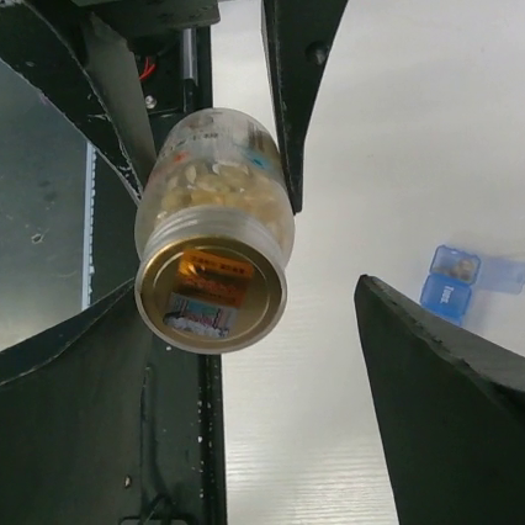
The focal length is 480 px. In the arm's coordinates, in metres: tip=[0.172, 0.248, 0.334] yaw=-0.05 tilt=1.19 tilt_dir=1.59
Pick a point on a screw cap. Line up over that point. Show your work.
Screw cap: pixel (212, 291)
Where the gripper would land: (251, 278)
Error right in the image ≈ -0.006 m
Error up in the image ≈ -0.008 m
Image right, in the arm's axes = (cos(yaw), sin(yaw)) = (cos(-0.05), sin(-0.05)) = (0.999, -0.050)
Image up, in the arm's axes = (-sin(yaw), cos(yaw)) = (0.050, 0.999)
Move = error right × image right + error up × image up = -0.006 × (0.999, -0.050) + (-0.008) × (0.050, 0.999) = (-0.006, -0.008) m
Target = tip + move = (0.172, 0.248) + (-0.006, -0.008) = (0.166, 0.240) m
Length of the move = √((-0.006)² + (-0.008)²) = 0.010 m
Lined up before moving (within 0.02 m)? 0.010 < 0.02, so yes
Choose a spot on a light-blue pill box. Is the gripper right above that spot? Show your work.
Light-blue pill box: pixel (460, 279)
Where the gripper would land: (251, 278)
Error right in the image ≈ 0.128 m
Error up in the image ≈ 0.048 m
Image right, in the arm's axes = (cos(yaw), sin(yaw)) = (cos(-0.05), sin(-0.05)) = (0.999, -0.050)
Image up, in the arm's axes = (-sin(yaw), cos(yaw)) = (0.050, 0.999)
Move = error right × image right + error up × image up = 0.128 × (0.999, -0.050) + 0.048 × (0.050, 0.999) = (0.130, 0.042) m
Target = tip + move = (0.172, 0.248) + (0.130, 0.042) = (0.302, 0.290) m
Length of the move = √(0.130² + 0.042²) = 0.137 m
Lined up (within 0.02 m)? 0.137 ≥ 0.02, so no
